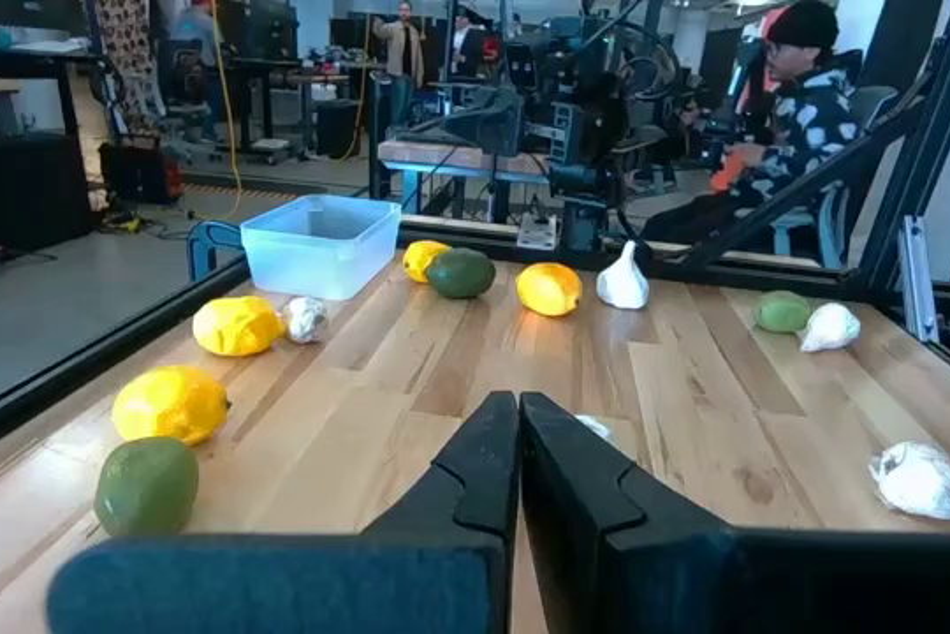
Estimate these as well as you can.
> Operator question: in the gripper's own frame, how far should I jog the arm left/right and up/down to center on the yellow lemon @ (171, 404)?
7.3 in left / 4.1 in down.
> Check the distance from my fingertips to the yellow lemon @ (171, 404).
11.5 in.
